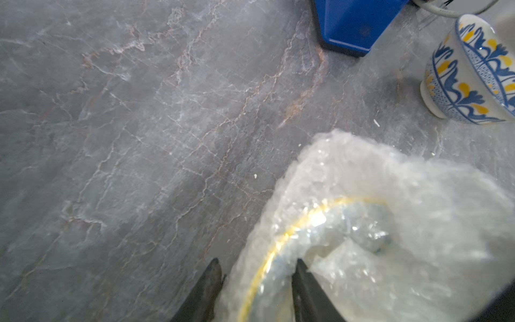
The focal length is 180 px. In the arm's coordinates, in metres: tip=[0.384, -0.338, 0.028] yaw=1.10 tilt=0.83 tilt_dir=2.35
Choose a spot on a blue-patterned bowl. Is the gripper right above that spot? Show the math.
Blue-patterned bowl: pixel (468, 74)
Where the gripper would land: (255, 264)
Gap right in the picture ≈ 0.193 m
Gap up in the picture ≈ 0.139 m
Picture right, in the arm's axes = (cos(yaw), sin(yaw)) = (cos(1.10), sin(1.10)) = (0.454, 0.891)
Picture up, in the arm's axes = (-sin(yaw), cos(yaw)) = (-0.891, 0.454)
Move = gap right × picture right + gap up × picture up = 0.193 × (0.454, 0.891) + 0.139 × (-0.891, 0.454) = (-0.036, 0.235) m
Target = tip + move = (0.384, -0.338) + (-0.036, 0.235) = (0.348, -0.103) m
Length of the move = √((-0.036)² + 0.235²) = 0.238 m
Lined up (within 0.02 m)? 0.238 ≥ 0.02, so no
